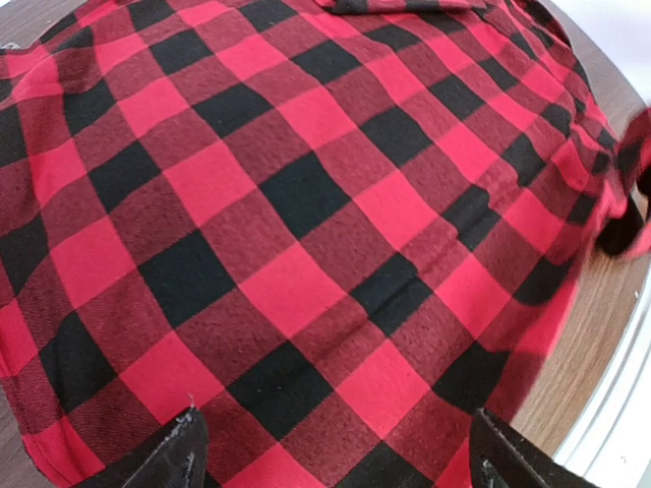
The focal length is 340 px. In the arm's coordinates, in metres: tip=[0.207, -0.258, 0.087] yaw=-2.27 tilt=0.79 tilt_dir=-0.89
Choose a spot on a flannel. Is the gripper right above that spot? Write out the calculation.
Flannel: at (301, 219)
Spot straight below the gripper: (309, 408)
Gap right in the image: about -0.006 m
Gap up in the image: about 0.101 m
Image right, in the arm's axes = (cos(yaw), sin(yaw)) = (cos(-2.27), sin(-2.27)) = (-0.644, -0.765)
Image up, in the arm's axes = (-sin(yaw), cos(yaw)) = (0.765, -0.644)
Move = gap right * image right + gap up * image up = -0.006 * (-0.644, -0.765) + 0.101 * (0.765, -0.644) = (0.081, -0.060) m
New position = tip + move = (0.207, -0.258) + (0.081, -0.060) = (0.288, -0.318) m
Length of the move = sqrt(0.081^2 + (-0.060)^2) = 0.101 m
Lined up (within 0.02 m)? 0.101 >= 0.02, so no
